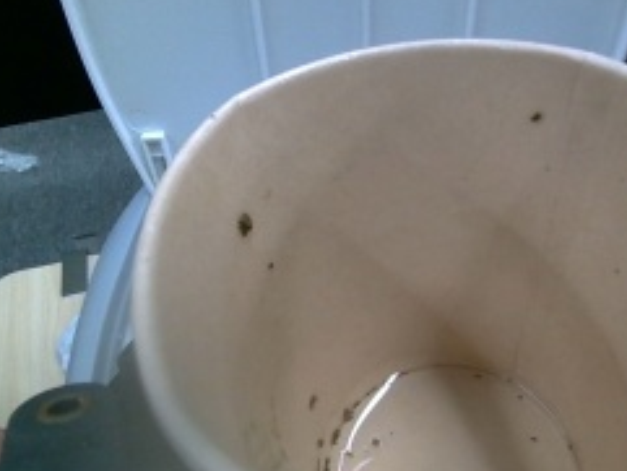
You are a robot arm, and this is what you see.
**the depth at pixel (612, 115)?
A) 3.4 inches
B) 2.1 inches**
A)

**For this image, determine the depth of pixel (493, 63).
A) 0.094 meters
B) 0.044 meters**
A)

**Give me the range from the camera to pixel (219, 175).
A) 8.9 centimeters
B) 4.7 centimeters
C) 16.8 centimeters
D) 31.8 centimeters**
A)

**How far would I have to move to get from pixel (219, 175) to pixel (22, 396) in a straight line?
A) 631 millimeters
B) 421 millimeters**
B)

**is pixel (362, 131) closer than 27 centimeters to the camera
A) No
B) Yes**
B)

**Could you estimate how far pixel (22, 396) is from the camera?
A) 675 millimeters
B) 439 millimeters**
B)

